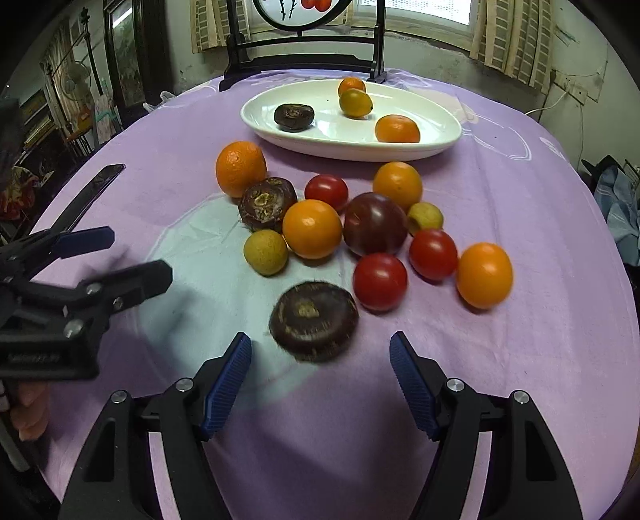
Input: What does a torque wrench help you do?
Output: It helps you tighten a bolt or nut to a set torque.
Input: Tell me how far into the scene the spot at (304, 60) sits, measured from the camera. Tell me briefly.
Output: Approximately 38.9 cm.
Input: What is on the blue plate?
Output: The plate is white; it holds fruit.
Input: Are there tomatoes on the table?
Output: Yes, red ones.
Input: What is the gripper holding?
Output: Nothing
